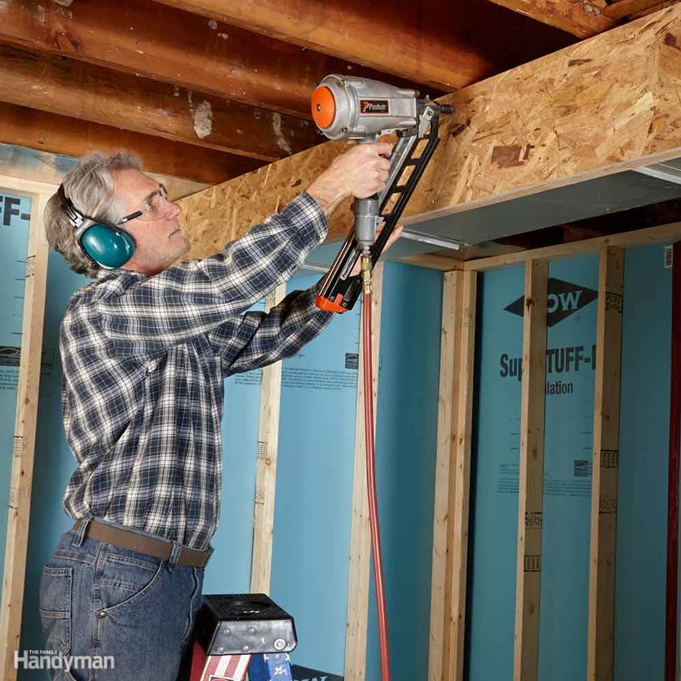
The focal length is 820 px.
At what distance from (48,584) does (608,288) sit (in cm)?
250

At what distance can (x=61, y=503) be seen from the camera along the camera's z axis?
120 inches

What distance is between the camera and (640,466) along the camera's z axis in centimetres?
335

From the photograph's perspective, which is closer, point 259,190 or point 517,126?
point 517,126

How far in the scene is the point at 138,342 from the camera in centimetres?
174

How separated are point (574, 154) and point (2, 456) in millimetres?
2246

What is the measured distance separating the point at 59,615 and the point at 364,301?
93 centimetres

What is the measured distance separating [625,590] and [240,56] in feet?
8.40

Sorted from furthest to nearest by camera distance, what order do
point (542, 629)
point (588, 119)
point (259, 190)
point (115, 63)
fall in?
point (542, 629) > point (259, 190) > point (115, 63) > point (588, 119)

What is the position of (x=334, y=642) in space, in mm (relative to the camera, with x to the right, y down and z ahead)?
(-26, 1334, 3599)

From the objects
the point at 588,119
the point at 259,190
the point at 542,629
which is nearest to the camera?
the point at 588,119

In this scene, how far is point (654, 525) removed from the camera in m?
3.28

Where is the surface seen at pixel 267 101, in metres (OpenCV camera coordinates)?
(-0.21, -0.68, 2.32)

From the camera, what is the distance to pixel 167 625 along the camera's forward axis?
5.72 ft

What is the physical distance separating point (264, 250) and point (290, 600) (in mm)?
2294

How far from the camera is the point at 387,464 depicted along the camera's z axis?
3883 mm

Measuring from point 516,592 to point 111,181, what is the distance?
2671 millimetres

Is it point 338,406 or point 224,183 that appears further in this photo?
point 338,406

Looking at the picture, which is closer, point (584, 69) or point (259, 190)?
point (584, 69)

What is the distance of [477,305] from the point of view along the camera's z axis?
417cm

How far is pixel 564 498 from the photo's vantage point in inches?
144

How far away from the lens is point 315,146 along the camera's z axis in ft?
8.62

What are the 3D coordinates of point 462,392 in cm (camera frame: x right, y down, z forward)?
(60, 26, 402)
